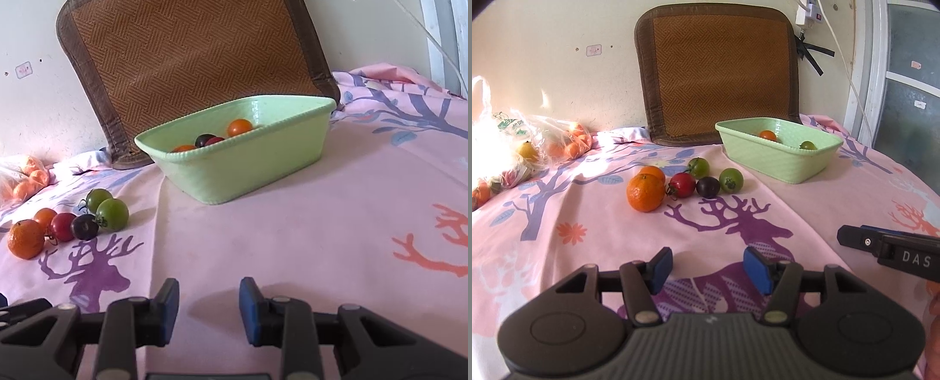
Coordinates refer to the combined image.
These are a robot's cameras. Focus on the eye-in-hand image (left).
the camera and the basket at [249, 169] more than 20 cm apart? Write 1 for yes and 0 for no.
1
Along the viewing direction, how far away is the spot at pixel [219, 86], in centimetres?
48.9
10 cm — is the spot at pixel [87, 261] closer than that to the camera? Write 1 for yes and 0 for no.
0
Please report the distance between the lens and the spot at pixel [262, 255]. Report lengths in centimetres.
19.0
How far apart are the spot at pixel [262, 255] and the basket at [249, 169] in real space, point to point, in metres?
0.082
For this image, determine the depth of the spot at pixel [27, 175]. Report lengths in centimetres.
48.0
